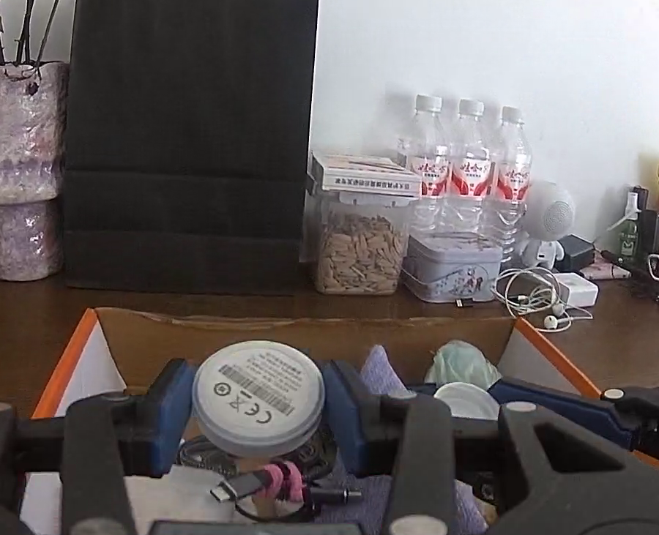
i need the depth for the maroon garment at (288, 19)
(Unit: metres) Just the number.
maroon garment not visible

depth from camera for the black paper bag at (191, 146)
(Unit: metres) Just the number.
0.529

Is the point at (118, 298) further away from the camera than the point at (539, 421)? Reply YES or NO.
YES

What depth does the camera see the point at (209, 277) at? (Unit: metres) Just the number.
0.573

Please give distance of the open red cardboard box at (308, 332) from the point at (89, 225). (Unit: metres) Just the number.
0.292

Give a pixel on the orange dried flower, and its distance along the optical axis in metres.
not found

